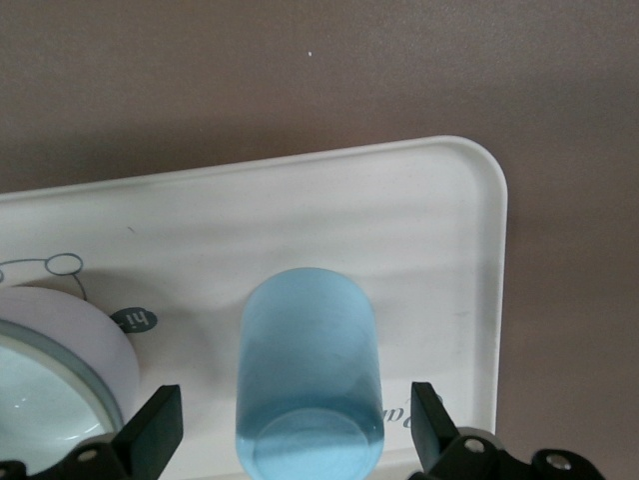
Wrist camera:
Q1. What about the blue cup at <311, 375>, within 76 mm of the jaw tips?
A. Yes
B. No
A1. A. Yes

